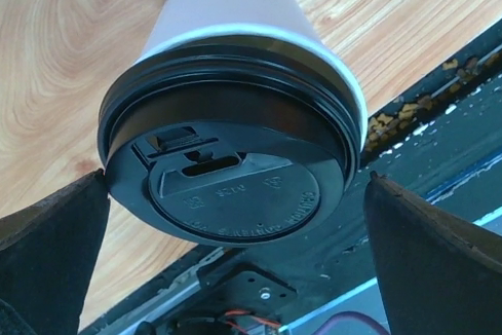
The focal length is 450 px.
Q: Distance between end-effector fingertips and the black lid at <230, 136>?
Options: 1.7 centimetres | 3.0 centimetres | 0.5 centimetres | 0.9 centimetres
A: 3.0 centimetres
